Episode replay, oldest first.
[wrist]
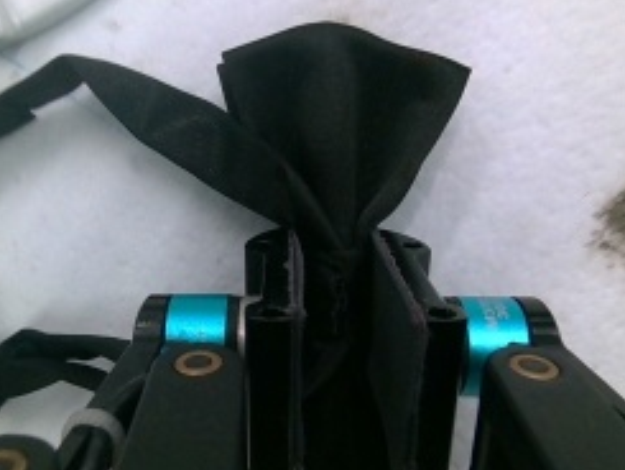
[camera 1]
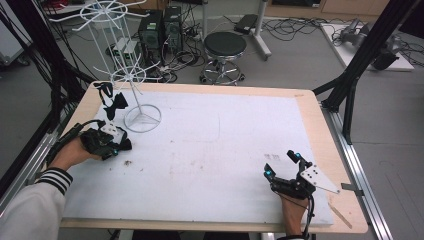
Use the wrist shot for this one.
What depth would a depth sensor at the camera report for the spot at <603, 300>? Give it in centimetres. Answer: About 11.2 centimetres.
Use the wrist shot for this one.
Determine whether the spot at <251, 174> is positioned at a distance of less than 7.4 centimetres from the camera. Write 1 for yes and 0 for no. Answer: 0
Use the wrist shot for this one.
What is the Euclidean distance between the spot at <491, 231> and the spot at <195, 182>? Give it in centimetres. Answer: About 6.4 centimetres.
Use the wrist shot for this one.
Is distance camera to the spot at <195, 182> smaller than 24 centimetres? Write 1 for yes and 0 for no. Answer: 1
